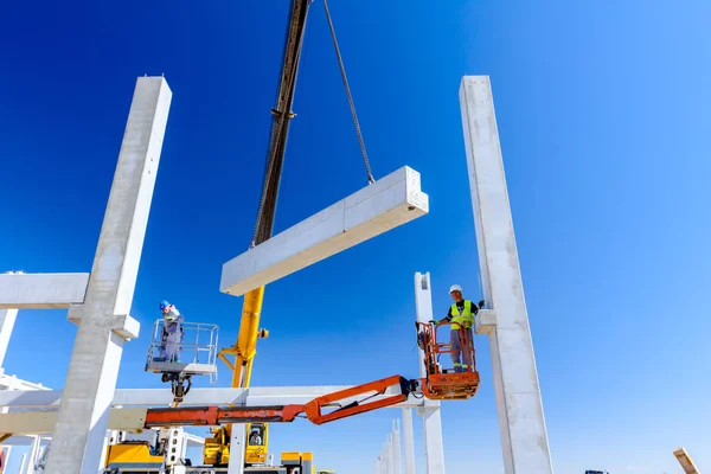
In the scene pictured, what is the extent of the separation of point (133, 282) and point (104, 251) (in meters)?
0.64

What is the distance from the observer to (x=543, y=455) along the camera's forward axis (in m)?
6.09

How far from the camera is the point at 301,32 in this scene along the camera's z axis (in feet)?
40.2

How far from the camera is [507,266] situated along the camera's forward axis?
7.09 m

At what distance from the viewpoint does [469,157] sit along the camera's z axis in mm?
8047

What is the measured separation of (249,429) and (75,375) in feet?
32.7

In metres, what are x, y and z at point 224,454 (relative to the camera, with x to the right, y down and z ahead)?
(-4.15, 6.89, 14.95)

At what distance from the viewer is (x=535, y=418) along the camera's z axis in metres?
6.23

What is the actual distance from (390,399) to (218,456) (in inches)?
336

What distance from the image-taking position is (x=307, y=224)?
8391mm

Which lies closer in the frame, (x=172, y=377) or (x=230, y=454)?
(x=172, y=377)

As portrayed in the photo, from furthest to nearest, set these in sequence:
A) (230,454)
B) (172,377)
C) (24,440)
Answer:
(24,440)
(230,454)
(172,377)

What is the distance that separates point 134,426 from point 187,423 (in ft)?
3.18

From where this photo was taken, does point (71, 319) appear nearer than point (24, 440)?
Yes

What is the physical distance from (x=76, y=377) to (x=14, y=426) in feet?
8.71

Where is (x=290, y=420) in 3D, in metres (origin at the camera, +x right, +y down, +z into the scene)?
(-1.29, 3.67, 9.46)

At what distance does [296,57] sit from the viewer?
12656mm

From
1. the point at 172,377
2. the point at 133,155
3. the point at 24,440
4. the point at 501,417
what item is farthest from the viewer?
the point at 24,440

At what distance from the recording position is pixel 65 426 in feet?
21.2

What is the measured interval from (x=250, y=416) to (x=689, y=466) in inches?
282

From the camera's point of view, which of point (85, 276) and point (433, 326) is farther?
point (433, 326)

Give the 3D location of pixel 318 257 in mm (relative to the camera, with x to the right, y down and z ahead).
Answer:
(-671, 373, 8484)

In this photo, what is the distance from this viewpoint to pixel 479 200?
746 centimetres
